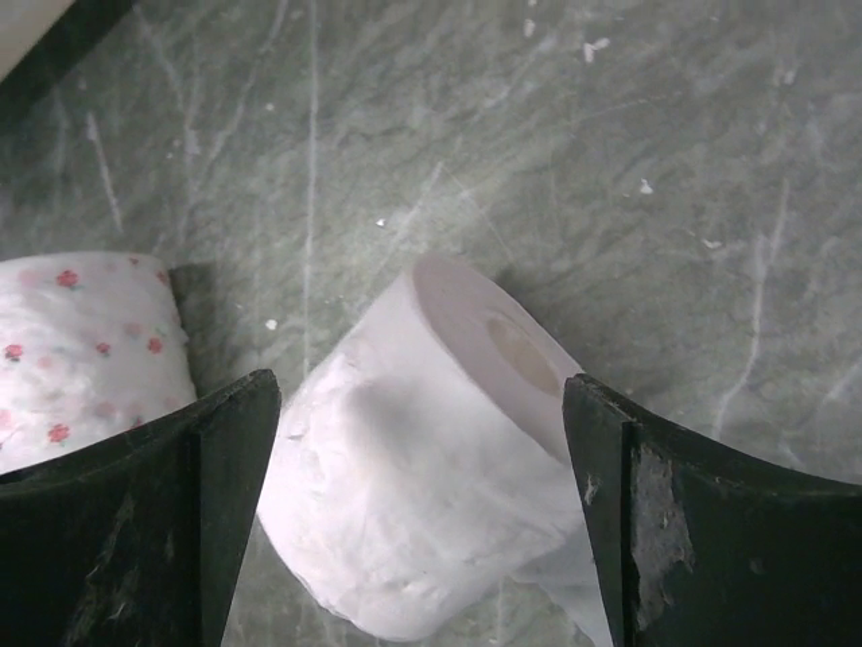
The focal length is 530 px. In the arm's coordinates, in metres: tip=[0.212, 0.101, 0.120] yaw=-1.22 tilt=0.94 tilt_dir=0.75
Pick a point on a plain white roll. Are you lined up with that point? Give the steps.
Plain white roll: pixel (431, 458)
Spot straight below the gripper: (443, 375)
Error right in the image ≈ -0.003 m
Error up in the image ≈ -0.026 m
Image right, in the arm's axes = (cos(yaw), sin(yaw)) = (cos(-1.22), sin(-1.22)) = (0.344, -0.939)
Image up, in the arm's axes = (-sin(yaw), cos(yaw)) = (0.939, 0.344)
Move = error right × image right + error up × image up = -0.003 × (0.344, -0.939) + (-0.026) × (0.939, 0.344) = (-0.025, -0.006) m
New position = tip + move = (0.212, 0.101) + (-0.025, -0.006) = (0.187, 0.095) m
Length of the move = √((-0.025)² + (-0.006)²) = 0.026 m
Lined up (within 0.02 m)? 0.026 ≥ 0.02, so no
